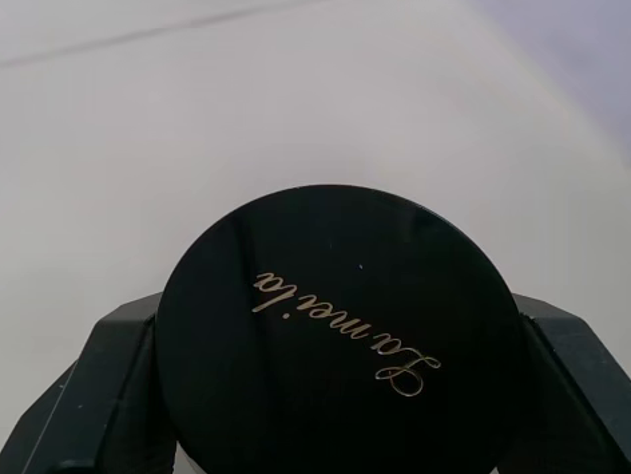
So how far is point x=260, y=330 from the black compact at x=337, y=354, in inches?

Looks like 0.4 inches.

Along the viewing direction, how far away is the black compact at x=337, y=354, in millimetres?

Depth: 69 millimetres.

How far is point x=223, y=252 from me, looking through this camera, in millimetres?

77 millimetres.

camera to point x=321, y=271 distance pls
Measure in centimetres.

Point x=321, y=271 sits about 7.6 centimetres away.

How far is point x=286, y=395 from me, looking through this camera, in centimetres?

Maybe 6.6 centimetres.

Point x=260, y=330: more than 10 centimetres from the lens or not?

No

